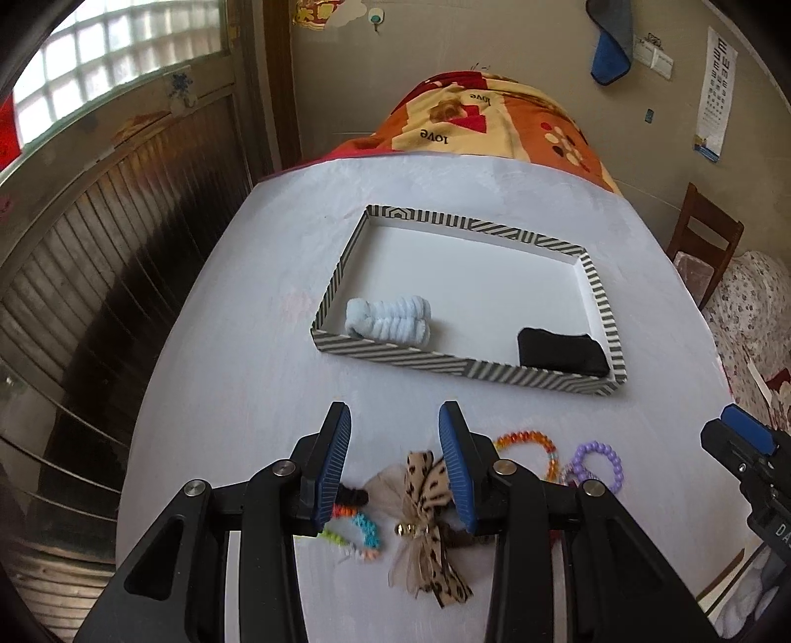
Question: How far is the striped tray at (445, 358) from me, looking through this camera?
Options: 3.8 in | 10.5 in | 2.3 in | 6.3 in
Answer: 10.5 in

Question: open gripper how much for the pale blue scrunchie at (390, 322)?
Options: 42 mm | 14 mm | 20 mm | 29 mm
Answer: 42 mm

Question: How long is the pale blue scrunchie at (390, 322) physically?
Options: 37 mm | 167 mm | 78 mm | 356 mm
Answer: 78 mm

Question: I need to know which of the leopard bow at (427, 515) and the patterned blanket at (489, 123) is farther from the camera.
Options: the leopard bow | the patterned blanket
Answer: the patterned blanket

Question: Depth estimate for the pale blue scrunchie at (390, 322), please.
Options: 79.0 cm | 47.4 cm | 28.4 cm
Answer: 28.4 cm

